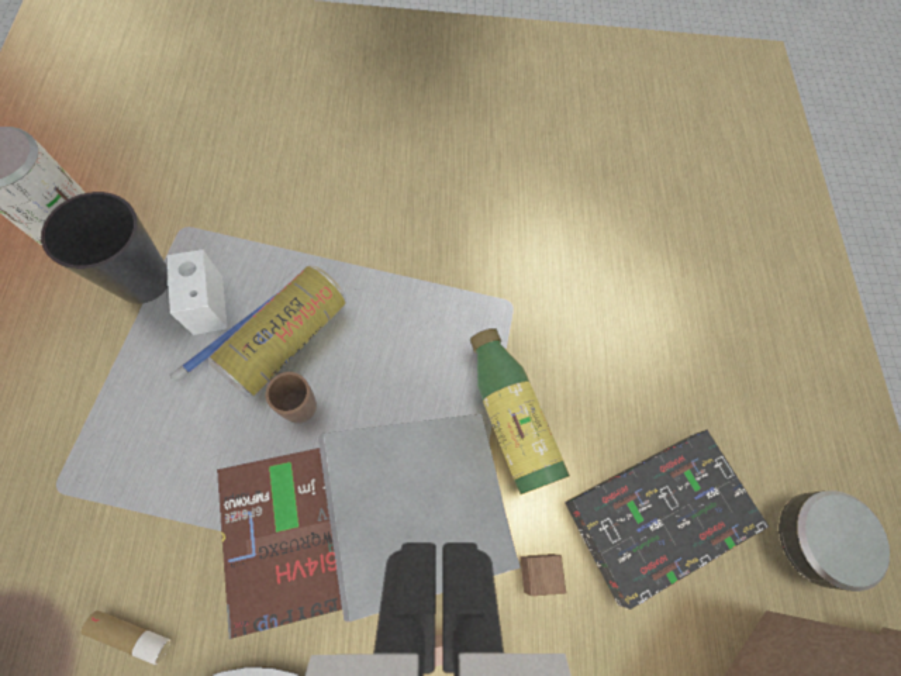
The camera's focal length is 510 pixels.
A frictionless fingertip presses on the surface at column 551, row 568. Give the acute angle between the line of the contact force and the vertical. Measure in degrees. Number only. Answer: 0
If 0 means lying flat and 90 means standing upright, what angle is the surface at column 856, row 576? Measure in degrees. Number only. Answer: 0
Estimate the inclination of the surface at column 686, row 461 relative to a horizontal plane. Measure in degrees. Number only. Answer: 0
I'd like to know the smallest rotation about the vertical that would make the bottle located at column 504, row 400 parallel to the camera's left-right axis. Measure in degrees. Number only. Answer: 70
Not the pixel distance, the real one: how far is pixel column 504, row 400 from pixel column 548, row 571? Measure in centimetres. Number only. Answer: 15
